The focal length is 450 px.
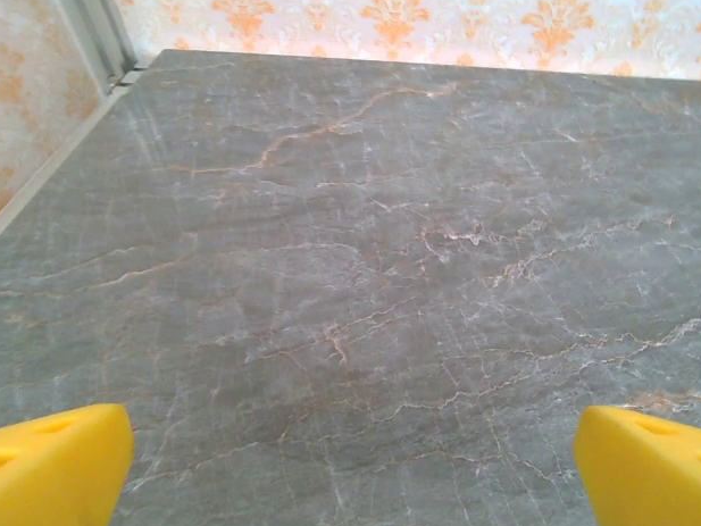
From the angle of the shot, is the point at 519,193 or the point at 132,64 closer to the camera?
the point at 519,193

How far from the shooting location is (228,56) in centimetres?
43.2

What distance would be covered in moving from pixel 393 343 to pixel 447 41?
12.31 inches

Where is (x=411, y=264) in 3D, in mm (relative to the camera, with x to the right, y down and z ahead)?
(36, 1, 263)

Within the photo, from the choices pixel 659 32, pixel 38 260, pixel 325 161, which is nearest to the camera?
pixel 38 260

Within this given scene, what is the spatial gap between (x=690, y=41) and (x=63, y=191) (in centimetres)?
51.8

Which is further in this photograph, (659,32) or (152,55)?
(152,55)

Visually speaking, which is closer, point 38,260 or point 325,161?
point 38,260

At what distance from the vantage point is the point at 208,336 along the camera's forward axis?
235 millimetres

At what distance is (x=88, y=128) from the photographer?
35.8 centimetres

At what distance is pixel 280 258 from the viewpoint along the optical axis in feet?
0.879

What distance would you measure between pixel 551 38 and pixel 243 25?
11.27 inches

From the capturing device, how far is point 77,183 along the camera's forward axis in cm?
31.5

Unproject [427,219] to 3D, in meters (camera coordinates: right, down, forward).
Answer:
(0.049, -0.028, 0.287)

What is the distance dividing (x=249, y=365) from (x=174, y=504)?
0.067m

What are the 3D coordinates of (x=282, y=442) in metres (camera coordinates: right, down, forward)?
(-0.031, 0.081, 0.200)

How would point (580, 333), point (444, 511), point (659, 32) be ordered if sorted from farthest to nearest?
point (659, 32)
point (580, 333)
point (444, 511)

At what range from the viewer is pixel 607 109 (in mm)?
364

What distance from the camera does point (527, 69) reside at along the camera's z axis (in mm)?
419

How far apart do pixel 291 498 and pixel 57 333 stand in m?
0.155

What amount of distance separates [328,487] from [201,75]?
0.370 meters

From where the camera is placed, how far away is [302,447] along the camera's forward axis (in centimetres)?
19.9

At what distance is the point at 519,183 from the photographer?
12.09 inches
